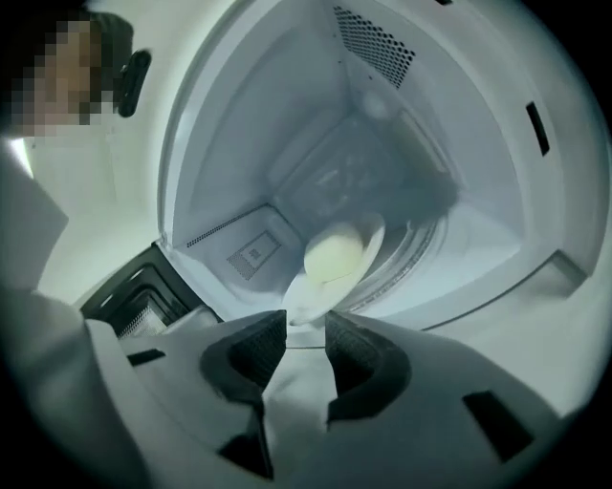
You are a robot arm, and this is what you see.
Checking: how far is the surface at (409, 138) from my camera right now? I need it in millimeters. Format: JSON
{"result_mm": 104}
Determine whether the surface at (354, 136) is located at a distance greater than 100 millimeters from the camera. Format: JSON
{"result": true}
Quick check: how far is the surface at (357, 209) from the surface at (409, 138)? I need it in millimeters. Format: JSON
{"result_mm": 208}
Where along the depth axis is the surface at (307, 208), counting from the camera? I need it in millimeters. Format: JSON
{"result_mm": 353}
